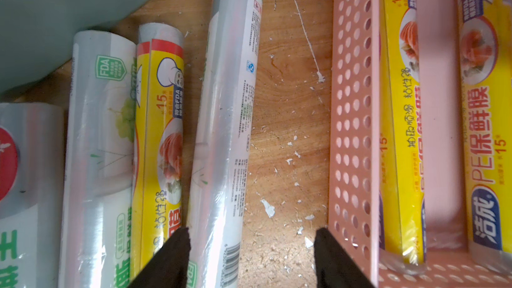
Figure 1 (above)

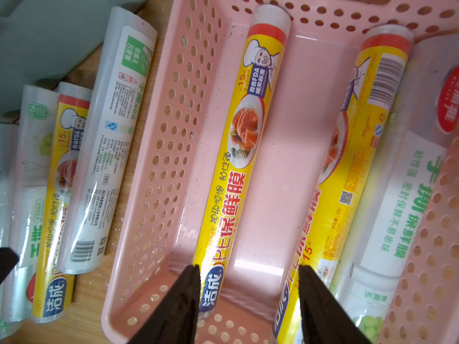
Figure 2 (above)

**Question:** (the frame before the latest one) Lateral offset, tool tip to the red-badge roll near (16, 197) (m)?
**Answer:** 0.170 meters left

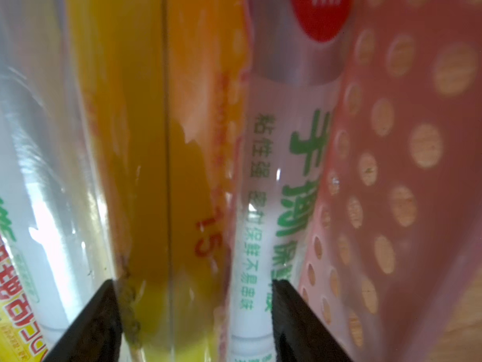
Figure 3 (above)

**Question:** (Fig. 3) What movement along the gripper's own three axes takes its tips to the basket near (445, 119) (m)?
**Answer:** 0.046 meters right; 0.070 meters up; 0.015 meters back

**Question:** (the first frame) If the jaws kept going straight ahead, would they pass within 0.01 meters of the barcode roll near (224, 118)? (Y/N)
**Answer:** N

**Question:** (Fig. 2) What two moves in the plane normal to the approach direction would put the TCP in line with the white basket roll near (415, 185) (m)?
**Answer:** 0.128 meters right; 0.008 meters up

